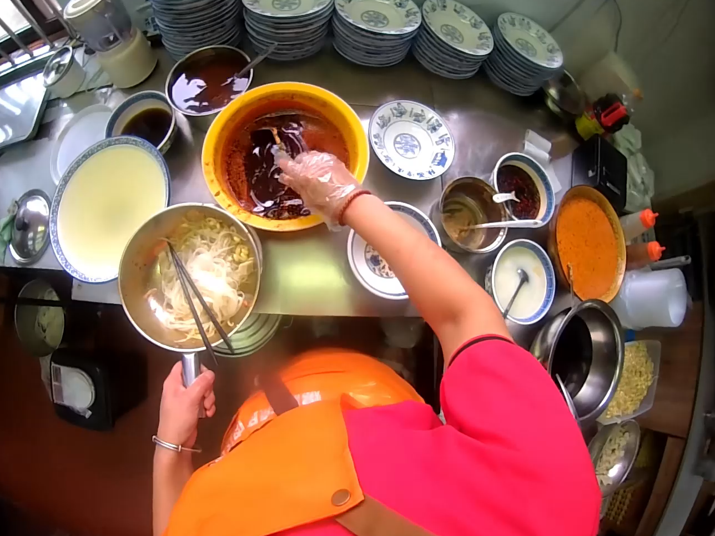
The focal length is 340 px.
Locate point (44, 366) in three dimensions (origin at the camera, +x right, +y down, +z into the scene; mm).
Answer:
(-1406, 460, 1006)

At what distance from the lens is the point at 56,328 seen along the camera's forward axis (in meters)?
1.07

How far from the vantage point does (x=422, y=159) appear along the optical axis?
0.74m

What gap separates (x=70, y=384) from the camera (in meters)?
0.82

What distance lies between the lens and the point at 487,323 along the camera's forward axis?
36.5cm

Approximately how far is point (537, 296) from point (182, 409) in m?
0.72

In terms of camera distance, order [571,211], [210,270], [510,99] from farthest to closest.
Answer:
[510,99]
[571,211]
[210,270]

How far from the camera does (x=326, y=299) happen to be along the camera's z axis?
1014 mm

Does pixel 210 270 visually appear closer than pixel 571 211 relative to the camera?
Yes

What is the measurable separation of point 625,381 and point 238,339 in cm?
121.0

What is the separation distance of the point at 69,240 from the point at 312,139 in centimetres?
55.3

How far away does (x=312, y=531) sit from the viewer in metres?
0.18

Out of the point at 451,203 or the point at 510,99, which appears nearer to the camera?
the point at 451,203

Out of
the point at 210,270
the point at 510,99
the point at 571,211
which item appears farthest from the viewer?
the point at 510,99

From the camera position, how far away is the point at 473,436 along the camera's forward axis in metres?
0.23

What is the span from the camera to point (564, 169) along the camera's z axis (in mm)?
841

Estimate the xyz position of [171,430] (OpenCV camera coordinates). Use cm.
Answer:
(-22.5, 20.5, 34.3)

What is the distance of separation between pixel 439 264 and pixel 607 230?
67.4 centimetres

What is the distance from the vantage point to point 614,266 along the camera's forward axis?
0.75m

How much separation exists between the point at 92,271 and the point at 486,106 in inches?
40.84

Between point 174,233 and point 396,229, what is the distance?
0.35 meters

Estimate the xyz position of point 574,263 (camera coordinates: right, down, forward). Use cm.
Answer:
(52.3, -0.9, 69.6)
